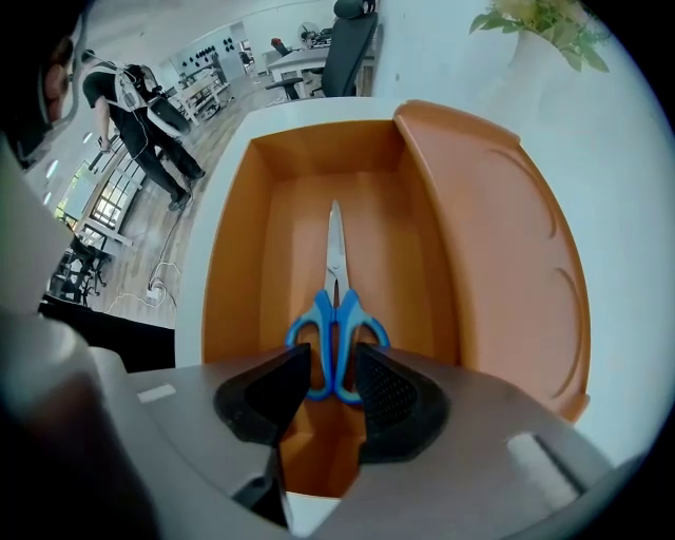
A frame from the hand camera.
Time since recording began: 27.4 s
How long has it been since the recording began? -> 27.4 seconds
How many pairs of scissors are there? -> One pair
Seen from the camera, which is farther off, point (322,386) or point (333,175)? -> The more distant is point (333,175).
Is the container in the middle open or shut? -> It is open, with its lid off to the right side.
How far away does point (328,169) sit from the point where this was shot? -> I'd say 14.2 cm.
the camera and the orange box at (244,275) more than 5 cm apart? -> Yes.
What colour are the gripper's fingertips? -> The gripper's fingertips are black.
